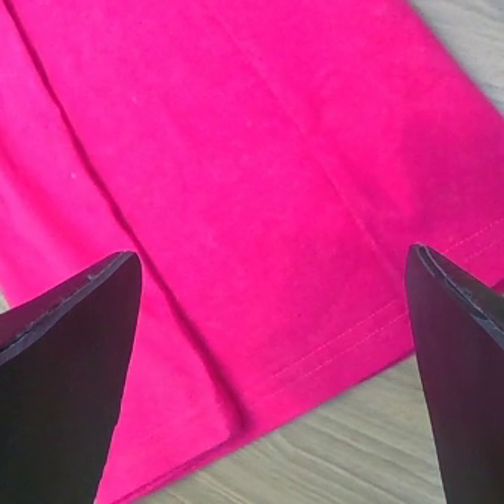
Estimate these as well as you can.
The red t-shirt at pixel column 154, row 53 is located 18 cm from the end effector's fingertips.
